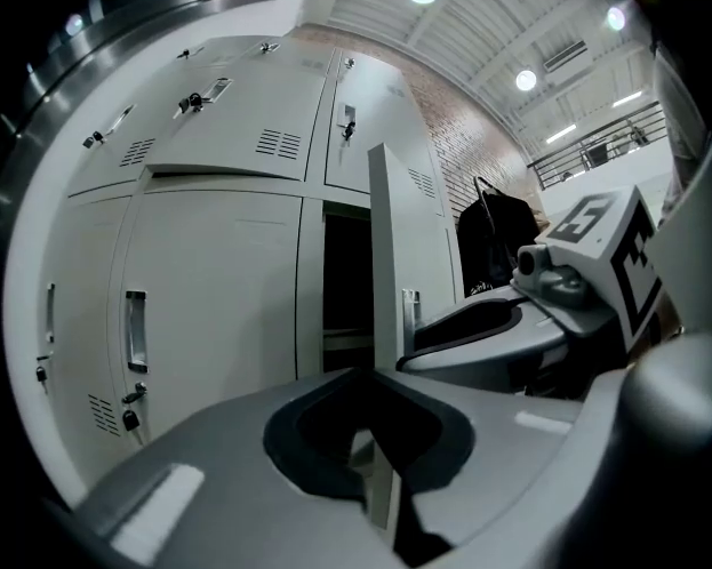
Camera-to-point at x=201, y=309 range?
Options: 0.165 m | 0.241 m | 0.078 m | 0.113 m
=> 0.165 m
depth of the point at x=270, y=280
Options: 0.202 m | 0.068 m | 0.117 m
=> 0.202 m
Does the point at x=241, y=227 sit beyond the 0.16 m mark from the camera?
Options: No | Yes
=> Yes
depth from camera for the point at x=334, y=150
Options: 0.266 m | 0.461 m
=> 0.266 m
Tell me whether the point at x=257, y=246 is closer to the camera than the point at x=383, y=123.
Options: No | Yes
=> Yes
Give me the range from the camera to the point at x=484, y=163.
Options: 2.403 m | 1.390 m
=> 1.390 m
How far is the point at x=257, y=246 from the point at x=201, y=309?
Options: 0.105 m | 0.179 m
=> 0.105 m
